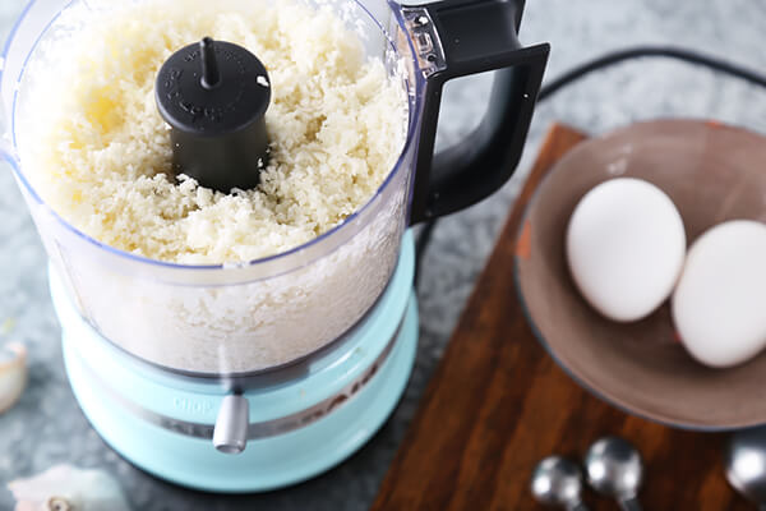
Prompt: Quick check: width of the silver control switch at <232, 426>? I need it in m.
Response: 0.01 m

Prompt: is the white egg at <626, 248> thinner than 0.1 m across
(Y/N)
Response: Y

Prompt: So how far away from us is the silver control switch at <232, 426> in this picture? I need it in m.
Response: 0.40 m

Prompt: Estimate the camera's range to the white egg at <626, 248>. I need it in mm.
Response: 482 mm

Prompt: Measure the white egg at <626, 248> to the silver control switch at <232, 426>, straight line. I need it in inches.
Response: 7 in

